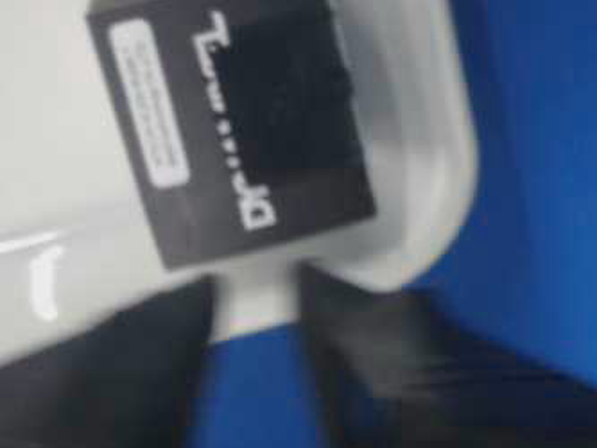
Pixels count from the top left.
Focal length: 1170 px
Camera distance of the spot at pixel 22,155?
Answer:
About 0.28 m
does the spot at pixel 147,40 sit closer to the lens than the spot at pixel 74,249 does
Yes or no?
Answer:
Yes
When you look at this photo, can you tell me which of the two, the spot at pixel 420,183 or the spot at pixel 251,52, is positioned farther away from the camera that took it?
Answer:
The spot at pixel 420,183
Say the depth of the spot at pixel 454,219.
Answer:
About 0.27 m
